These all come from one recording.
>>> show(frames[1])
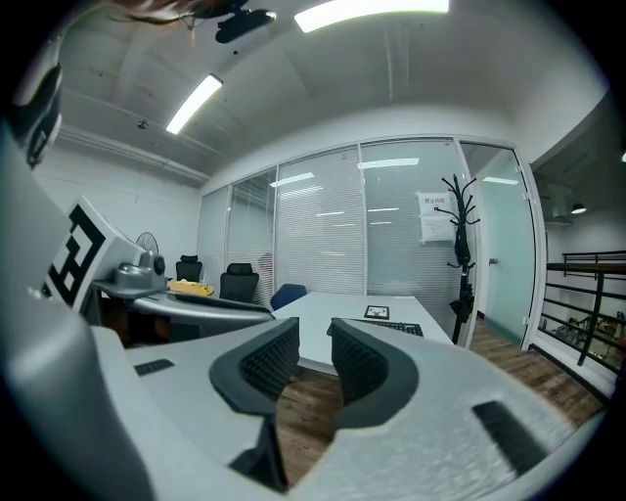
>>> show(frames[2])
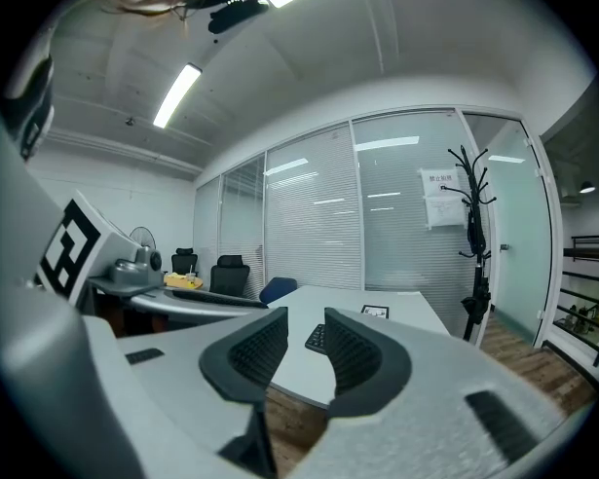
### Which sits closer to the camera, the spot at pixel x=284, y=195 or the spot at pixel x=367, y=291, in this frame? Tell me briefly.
Closer: the spot at pixel x=367, y=291

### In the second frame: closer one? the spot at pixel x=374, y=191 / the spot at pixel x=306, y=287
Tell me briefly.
The spot at pixel x=374, y=191 is nearer the lens.

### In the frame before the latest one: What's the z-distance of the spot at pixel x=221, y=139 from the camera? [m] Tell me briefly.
I'd say 2.58m.

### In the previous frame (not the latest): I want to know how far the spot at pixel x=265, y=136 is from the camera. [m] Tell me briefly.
It's 2.11m away.

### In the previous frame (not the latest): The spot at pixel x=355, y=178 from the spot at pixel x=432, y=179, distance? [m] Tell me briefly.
Roughly 0.79m.

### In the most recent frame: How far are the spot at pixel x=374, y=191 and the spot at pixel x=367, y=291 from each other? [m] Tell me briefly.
I get 0.84m.

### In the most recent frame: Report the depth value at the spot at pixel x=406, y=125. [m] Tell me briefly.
It's roughly 0.92m from the lens.

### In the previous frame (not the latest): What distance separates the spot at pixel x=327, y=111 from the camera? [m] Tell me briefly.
Its depth is about 1.66m.

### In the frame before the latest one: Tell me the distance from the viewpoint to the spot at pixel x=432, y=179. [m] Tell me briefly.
The spot at pixel x=432, y=179 sits about 1.13m away.

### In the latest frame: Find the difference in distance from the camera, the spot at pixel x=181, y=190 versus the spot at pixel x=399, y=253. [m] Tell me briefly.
The spot at pixel x=181, y=190 sits 1.81m further back.

